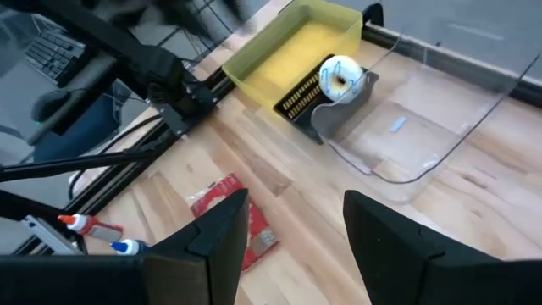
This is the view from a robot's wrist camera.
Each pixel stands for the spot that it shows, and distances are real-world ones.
The straight-line distance between pixel <457, 93> and pixel <145, 135> is 64.7 centimeters.
Of pixel <260, 207> and pixel <268, 289>, the one nearer the lens is pixel <268, 289>.
Pixel <417, 229> appears at a camera distance of 7.2 centimeters.
Measured in 3D, the distance from pixel <478, 130> to pixel <260, 207> is 36.0 centimeters.
How much farther pixel <145, 135> is than pixel <478, 130> from the camera: 25.1 centimeters.
From the lens, pixel <283, 203> is about 46.7 centimeters away.
